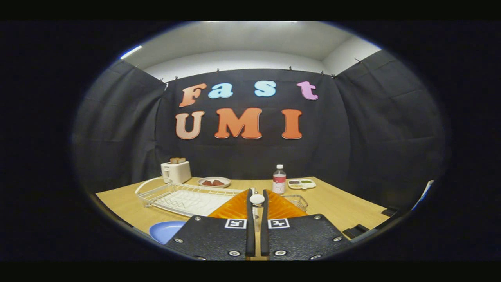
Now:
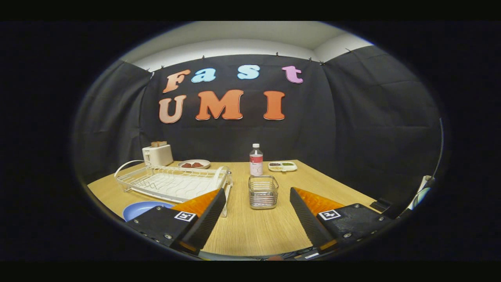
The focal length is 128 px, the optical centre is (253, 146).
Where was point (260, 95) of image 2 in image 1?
[278, 113]
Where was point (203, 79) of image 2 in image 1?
[220, 95]
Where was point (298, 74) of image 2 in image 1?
[313, 90]
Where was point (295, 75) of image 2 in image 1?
[310, 91]
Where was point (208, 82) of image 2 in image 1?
[226, 98]
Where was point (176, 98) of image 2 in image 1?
[193, 114]
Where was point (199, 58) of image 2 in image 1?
[214, 71]
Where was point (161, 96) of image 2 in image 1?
[177, 110]
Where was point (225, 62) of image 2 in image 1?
[241, 77]
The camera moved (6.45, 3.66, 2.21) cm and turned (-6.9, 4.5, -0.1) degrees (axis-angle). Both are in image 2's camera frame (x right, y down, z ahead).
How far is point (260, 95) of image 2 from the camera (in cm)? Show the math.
Match in image 1: (278, 113)
Lens distortion: too large to triangulate
Estimated depth ≈ 86.4 cm
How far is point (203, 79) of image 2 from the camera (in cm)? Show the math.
Match in image 1: (220, 95)
Lens distortion: too large to triangulate
Estimated depth ≈ 83.0 cm
